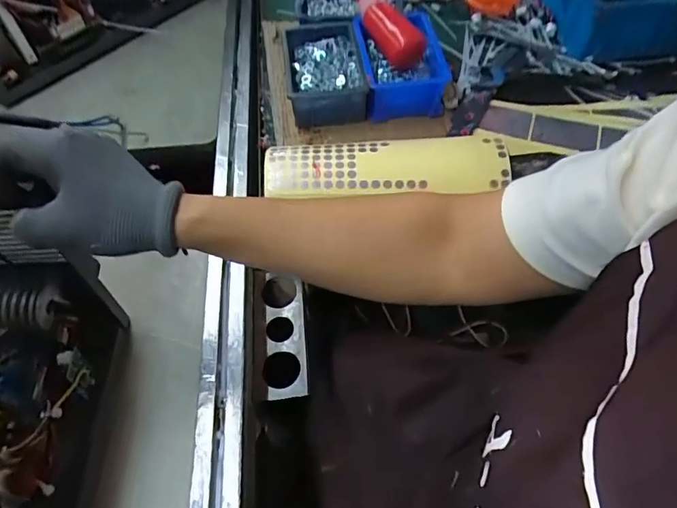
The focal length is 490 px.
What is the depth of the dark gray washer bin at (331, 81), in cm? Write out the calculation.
Endpoints: (326, 23), (326, 126)
Physical size ≈ 12.7 cm
Apparent size = 126 - 23 = 103 px
Depth = focal length · physical size / apparent size = 490 · 12.7 / 103 = 60.4 cm
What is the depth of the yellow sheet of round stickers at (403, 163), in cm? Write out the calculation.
Endpoints: (264, 169), (509, 163)
Physical size ≈ 27.2 cm
Apparent size = √((509 - 264)² + (169 - 163)²) = 245 px
Depth = focal length · physical size / apparent size = 490 · 27.2 / 245 = 54.4 cm
